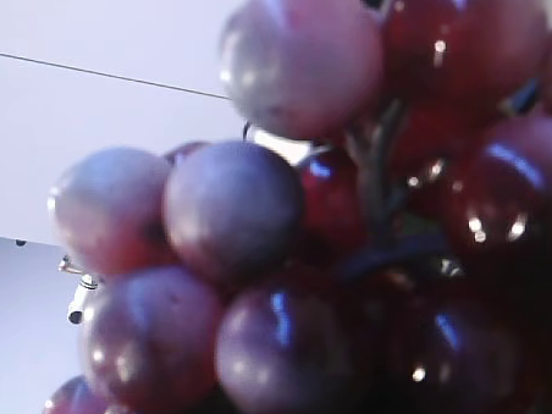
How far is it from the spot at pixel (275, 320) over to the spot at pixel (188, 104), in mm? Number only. 1003
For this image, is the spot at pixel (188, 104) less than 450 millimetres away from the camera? no
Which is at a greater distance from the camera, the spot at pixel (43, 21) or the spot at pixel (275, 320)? spot at pixel (43, 21)
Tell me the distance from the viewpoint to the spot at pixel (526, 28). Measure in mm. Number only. 78
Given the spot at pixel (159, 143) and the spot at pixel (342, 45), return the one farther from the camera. spot at pixel (159, 143)
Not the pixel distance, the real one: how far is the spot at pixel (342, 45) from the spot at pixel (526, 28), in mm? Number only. 25
